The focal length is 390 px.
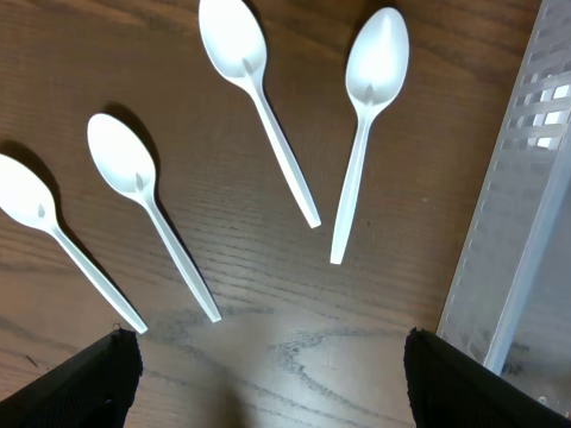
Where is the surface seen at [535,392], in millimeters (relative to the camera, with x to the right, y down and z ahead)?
(188, 135, 296)

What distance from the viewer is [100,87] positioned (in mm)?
261

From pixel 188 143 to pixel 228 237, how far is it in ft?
0.237

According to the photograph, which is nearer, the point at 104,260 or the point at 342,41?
the point at 342,41

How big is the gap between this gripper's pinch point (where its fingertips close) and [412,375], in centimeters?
3.6

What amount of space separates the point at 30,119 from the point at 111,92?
0.209 feet

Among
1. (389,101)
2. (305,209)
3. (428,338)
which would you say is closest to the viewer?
(428,338)

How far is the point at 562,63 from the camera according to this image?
209 millimetres

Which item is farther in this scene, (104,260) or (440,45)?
(104,260)

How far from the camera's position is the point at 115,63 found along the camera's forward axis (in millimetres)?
258

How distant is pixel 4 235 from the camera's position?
280mm

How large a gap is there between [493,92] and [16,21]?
1.066ft

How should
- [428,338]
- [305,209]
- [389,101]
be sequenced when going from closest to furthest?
1. [428,338]
2. [389,101]
3. [305,209]

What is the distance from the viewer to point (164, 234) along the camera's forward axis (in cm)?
27.5

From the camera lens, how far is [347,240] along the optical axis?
278mm

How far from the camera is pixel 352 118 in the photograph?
0.862ft

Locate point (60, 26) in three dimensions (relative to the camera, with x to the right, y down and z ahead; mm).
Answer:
(-154, -128, 254)

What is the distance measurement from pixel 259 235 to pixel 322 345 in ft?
0.316

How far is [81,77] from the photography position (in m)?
0.260

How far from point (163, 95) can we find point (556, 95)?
0.759 feet

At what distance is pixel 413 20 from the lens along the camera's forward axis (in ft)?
0.826

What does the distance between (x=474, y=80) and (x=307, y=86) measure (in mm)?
109

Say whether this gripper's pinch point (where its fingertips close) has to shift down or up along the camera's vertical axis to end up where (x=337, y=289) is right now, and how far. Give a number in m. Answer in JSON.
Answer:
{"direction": "down", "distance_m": 0.021}

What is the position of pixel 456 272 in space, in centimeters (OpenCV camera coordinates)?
(12.1, 4.2, 28.0)

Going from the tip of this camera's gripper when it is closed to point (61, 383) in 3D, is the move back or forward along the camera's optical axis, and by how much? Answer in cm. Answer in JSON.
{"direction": "back", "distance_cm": 2.9}

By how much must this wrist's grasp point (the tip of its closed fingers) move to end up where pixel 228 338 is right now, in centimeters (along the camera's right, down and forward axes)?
(-3.8, 6.1, 19.7)

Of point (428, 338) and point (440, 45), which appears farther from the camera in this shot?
point (440, 45)
